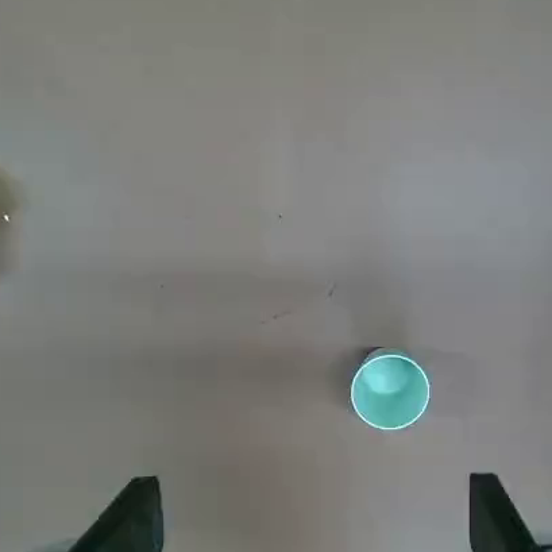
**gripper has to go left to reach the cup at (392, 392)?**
No

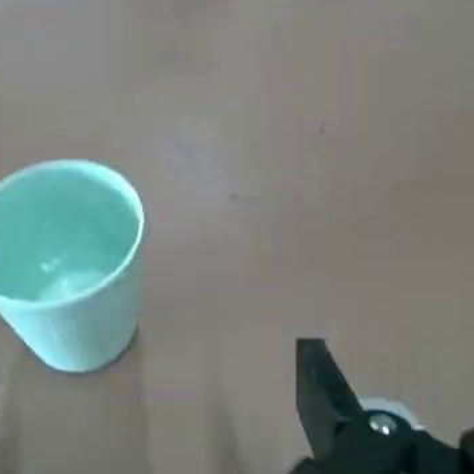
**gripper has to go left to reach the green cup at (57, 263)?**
Yes

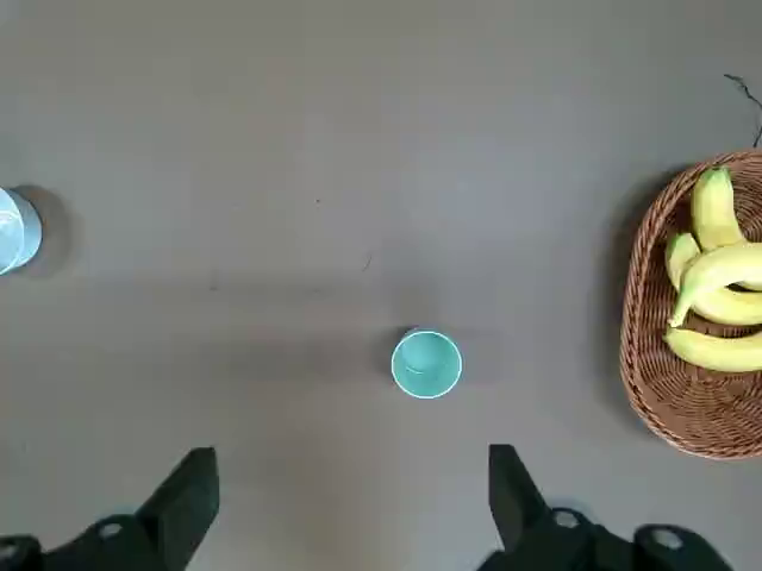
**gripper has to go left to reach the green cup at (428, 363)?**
No

